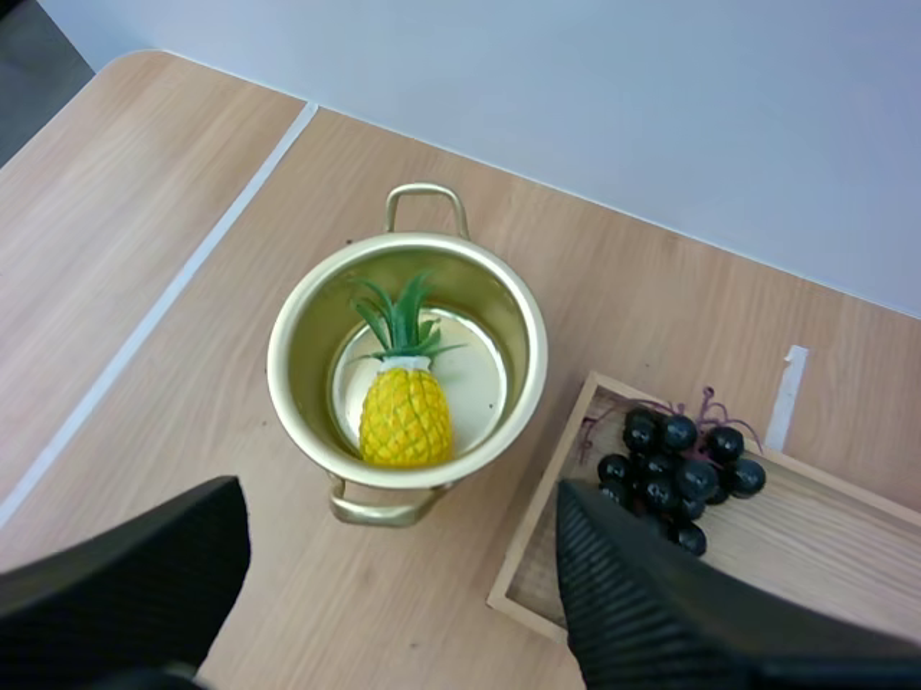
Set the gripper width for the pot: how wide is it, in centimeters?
16.5 centimeters.
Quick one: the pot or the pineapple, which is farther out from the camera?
The pot.
